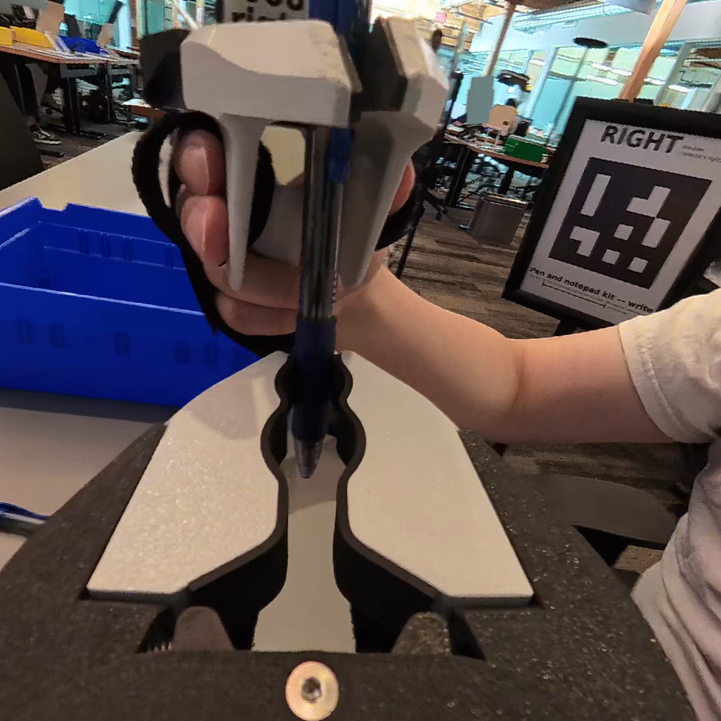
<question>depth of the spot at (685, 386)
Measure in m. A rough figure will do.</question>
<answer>The spot at (685, 386) sits about 0.34 m away.</answer>
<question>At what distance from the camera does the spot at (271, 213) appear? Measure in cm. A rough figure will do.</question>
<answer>That's 15 cm.</answer>
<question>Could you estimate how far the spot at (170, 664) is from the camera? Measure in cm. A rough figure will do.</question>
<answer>Roughly 5 cm.</answer>
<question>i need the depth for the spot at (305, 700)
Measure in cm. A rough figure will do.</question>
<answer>Approximately 5 cm.</answer>
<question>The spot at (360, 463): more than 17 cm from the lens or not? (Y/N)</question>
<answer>N</answer>
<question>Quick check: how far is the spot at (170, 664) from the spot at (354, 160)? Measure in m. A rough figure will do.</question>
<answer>The distance is about 0.12 m.</answer>
